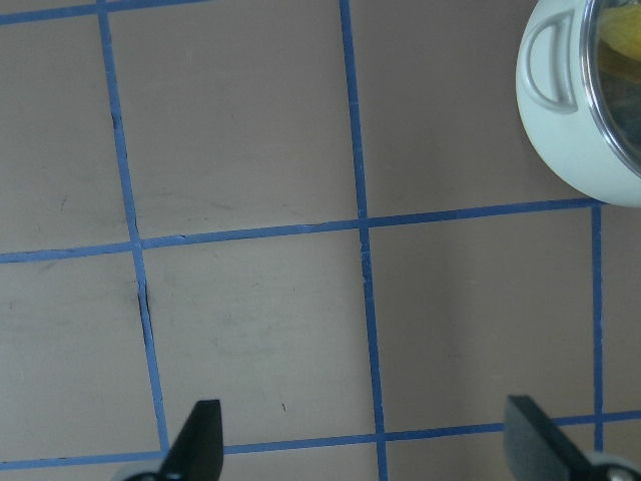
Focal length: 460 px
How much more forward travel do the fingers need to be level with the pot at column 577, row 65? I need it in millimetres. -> 194 millimetres
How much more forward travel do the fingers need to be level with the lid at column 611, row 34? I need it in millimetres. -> 244 millimetres
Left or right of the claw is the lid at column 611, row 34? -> right
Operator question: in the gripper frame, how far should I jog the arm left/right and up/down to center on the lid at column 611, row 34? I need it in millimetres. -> right: 227 millimetres / up: 206 millimetres
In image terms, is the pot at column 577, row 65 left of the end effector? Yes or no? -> no
